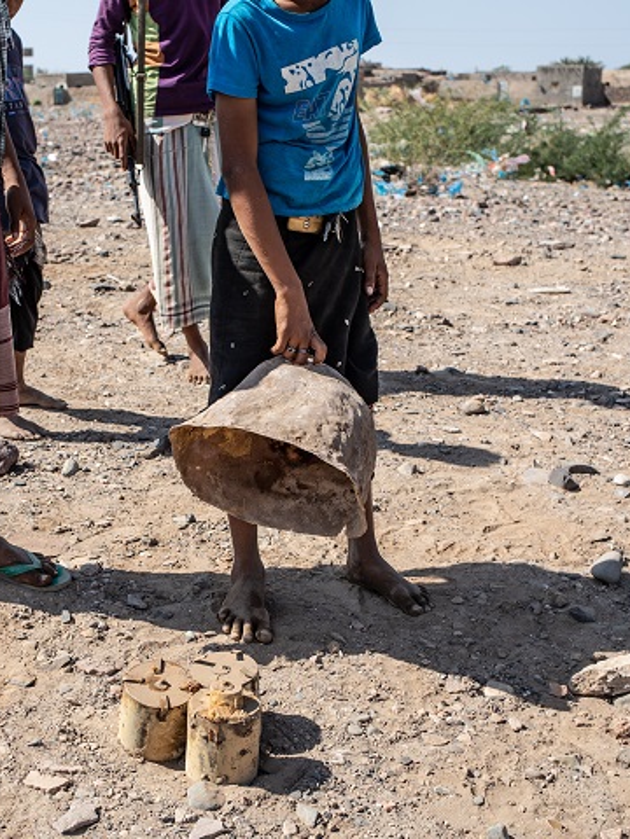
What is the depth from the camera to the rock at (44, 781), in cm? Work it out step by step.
Opposite edges: (24, 777), (68, 787)
Actual size across the view ≈ 9.6 cm
Apparent size = √((68 − 24)² + (787 − 777)²) = 45 px
Focal length ≈ 1100 px
Distance = focal length × actual size ÷ apparent size = 1100 × 9.6 ÷ 45 = 234.7 cm
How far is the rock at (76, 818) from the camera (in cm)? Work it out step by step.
Opposite edges: (56, 832), (98, 805)
Actual size across the view ≈ 10.0 cm
Apparent size = √((98 − 56)² + (832 − 805)²) = 50 px
Distance = focal length × actual size ÷ apparent size = 1100 × 10.0 ÷ 50 = 220.0 cm
